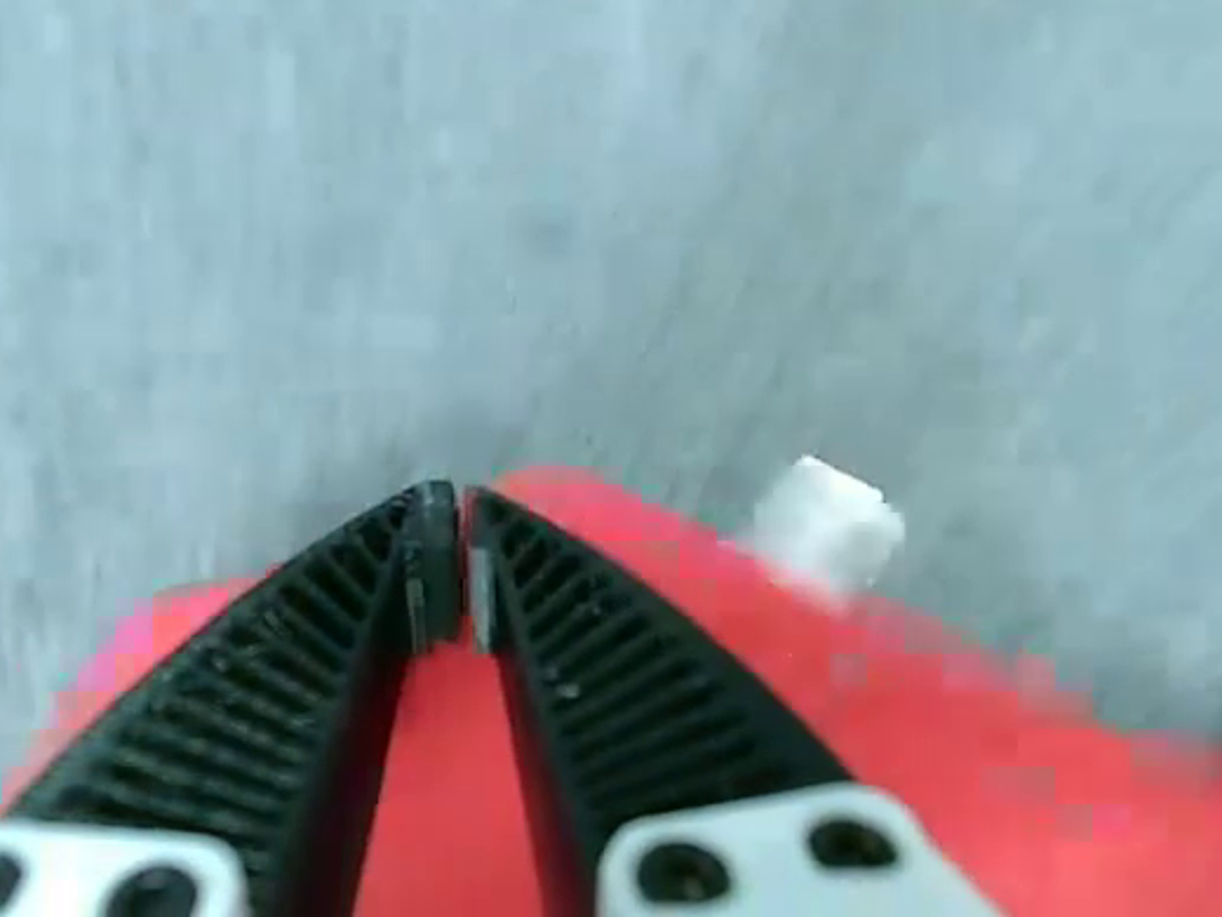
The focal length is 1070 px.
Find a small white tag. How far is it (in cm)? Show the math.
Pixel: (830, 520)
Edge pixels: (770, 488), (881, 571)
Size in pixels = sqrt((881 - 770)^2 + (571 - 488)^2) = 139 px
True size ≈ 2.4 cm
Depth = focal length * true size / size in pixels = 1070 * 2.4 / 139 = 18.5 cm
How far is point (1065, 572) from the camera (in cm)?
19.0
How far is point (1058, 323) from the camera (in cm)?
19.1
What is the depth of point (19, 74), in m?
0.172
